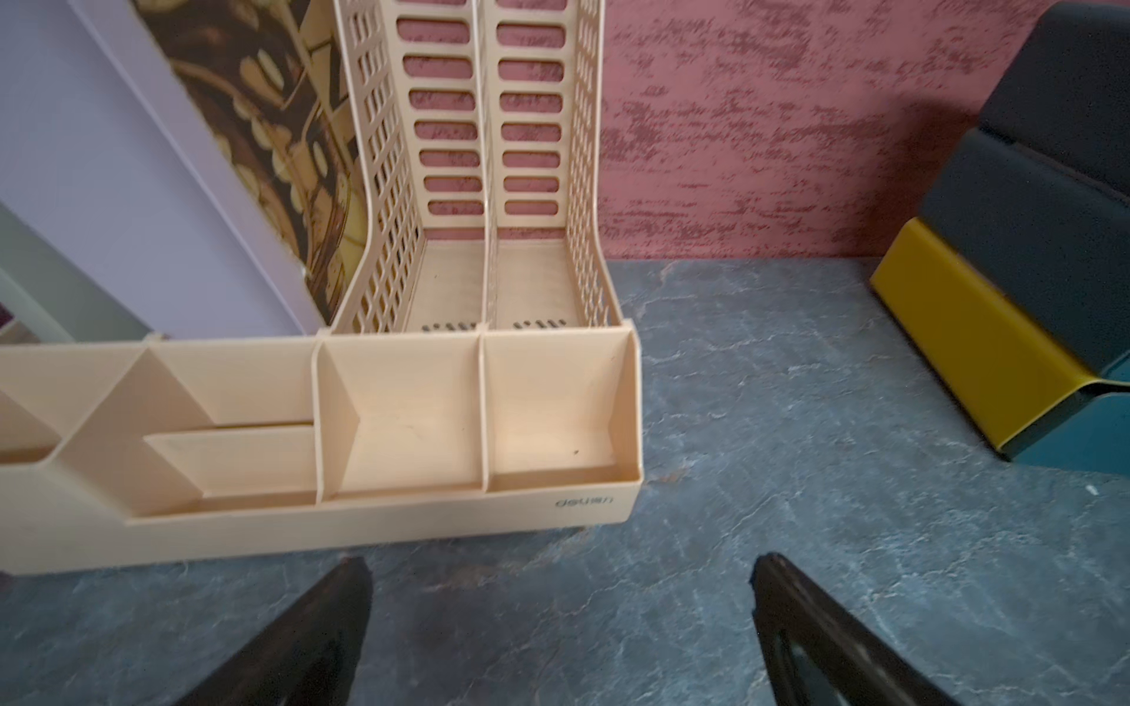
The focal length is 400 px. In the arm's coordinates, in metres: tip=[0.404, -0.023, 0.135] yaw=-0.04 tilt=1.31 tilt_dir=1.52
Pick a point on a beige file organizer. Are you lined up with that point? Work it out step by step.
Beige file organizer: at (391, 427)
Where the gripper would land, going straight down: (543, 693)
Offset right in the image ≈ -0.097 m
Offset up in the image ≈ 0.111 m
Image right, in the arm's axes = (cos(yaw), sin(yaw)) = (cos(-0.04), sin(-0.04)) = (0.999, -0.040)
Image up, in the arm's axes = (-sin(yaw), cos(yaw)) = (0.040, 0.999)
Move = offset right × image right + offset up × image up = -0.097 × (0.999, -0.040) + 0.111 × (0.040, 0.999) = (-0.092, 0.115) m
Goal = tip + move = (0.404, -0.023) + (-0.092, 0.115) = (0.312, 0.092) m
Distance to move = √((-0.092)² + 0.115²) = 0.147 m
Lined up (within 0.02 m)? 0.147 ≥ 0.02, so no
